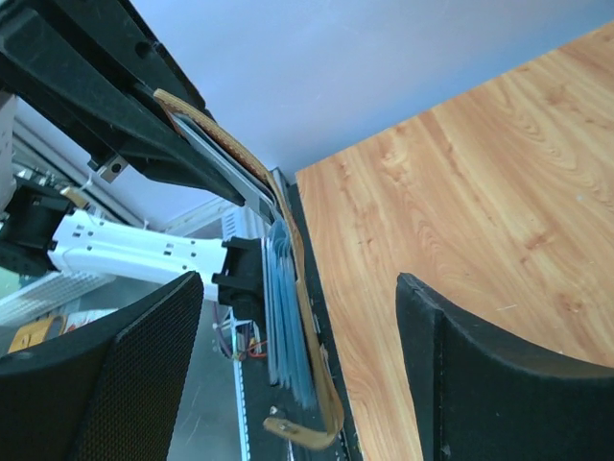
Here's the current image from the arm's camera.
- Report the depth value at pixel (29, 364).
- About 6.7 centimetres.
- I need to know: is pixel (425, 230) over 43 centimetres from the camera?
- Yes.
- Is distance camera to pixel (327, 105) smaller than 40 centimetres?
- No.
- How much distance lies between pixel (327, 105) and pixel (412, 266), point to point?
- About 32.7 centimetres.
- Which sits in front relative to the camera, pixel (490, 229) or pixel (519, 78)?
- Pixel (490, 229).
